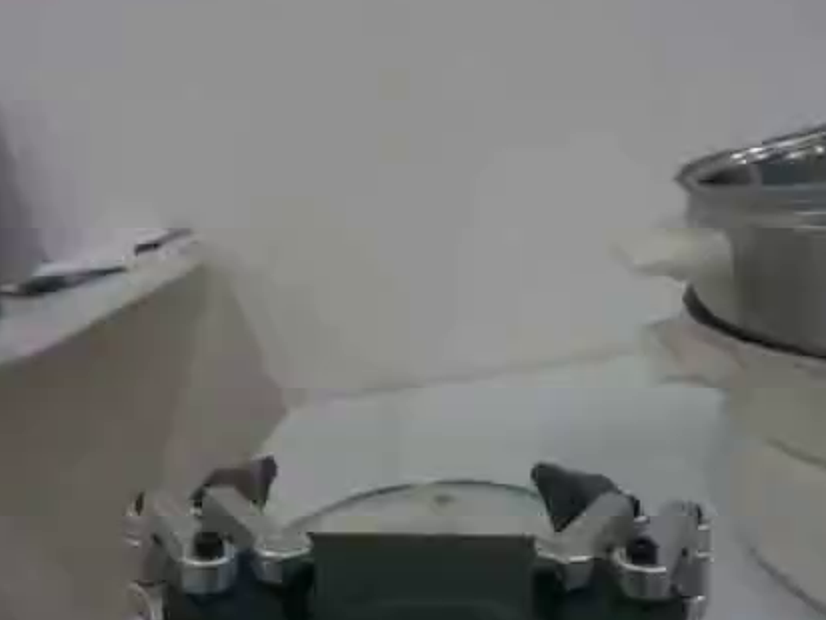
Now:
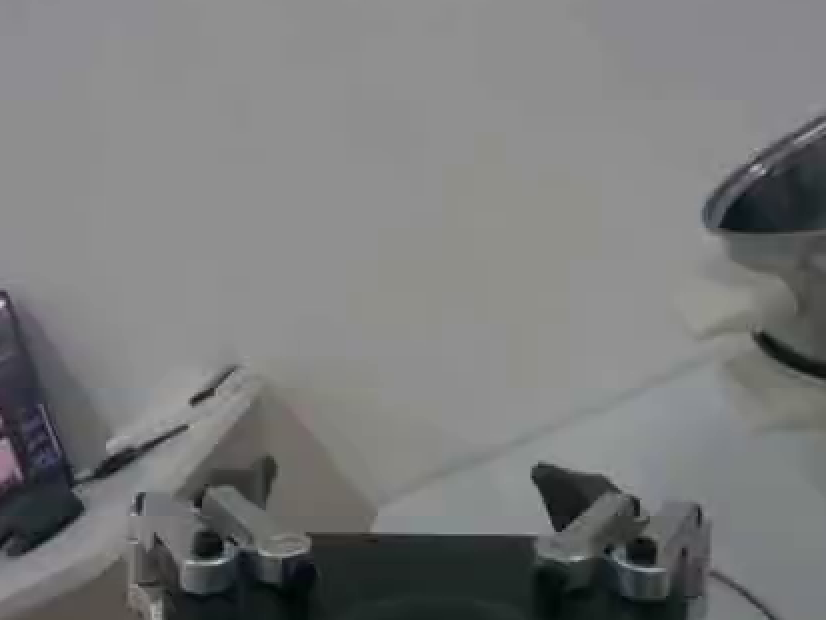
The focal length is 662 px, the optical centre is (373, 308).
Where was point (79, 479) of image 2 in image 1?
[1, 291]
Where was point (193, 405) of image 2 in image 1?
[136, 252]
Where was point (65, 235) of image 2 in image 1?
[49, 46]
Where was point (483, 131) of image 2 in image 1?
[494, 65]
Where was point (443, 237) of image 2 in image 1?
[425, 159]
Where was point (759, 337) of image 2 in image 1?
[688, 297]
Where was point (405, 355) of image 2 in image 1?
[355, 265]
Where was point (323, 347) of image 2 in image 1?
[278, 234]
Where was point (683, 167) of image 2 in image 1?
[670, 158]
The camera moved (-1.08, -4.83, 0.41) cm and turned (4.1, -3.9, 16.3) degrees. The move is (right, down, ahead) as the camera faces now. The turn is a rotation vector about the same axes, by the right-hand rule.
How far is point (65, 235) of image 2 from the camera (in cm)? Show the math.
In image 1: (49, 46)
Lens distortion: small
Without the rotation = (49, 46) rotated by (-4.1, 3.9, -16.3) degrees = (58, 195)
Parallax in y = 195 - 235 = -40 px
Pixels from centre = 195 - 308 = -113 px
Depth = (focal length * move down - pixels from centre * move ahead) / parallax = (662 * (-4.83) - (-113) * 0.41) / (-40) = (-3197.46 - (-46.33)) / (-40) = -3151.13 / (-40) = 78.8 cm
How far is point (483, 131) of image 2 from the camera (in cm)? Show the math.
In image 1: (494, 65)
Lens distortion: small
Without the rotation = (494, 65) rotated by (-4.1, 3.9, -16.3) degrees = (471, 85)
Parallax in y = 85 - 131 = -46 px
Pixels from centre = 85 - 308 = -223 px
Depth = (focal length * move down - pixels from centre * move ahead) / parallax = (662 * (-4.83) - (-223) * 0.41) / (-46) = (-3197.46 - (-91.43)) / (-46) = -3106.03 / (-46) = 67.5 cm
